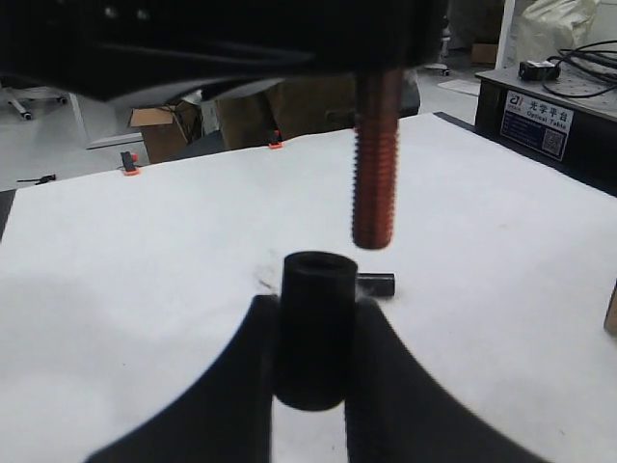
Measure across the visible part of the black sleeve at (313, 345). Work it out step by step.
Physical size ~ 3.6 cm
Edge pixels: (307, 410), (323, 252)
Apparent size = sqrt((323 - 307)**2 + (410 - 252)**2) = 159 px
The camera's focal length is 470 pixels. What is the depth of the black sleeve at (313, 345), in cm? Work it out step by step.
Depth = focal length * physical size / apparent size = 470 * 3.6 / 159 = 10.6 cm
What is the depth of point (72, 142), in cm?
276.5
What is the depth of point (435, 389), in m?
0.081
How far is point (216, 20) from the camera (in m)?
0.094
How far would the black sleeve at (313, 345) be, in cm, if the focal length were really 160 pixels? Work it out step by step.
Depth = focal length * physical size / apparent size = 160 * 3.6 / 159 = 3.6 cm
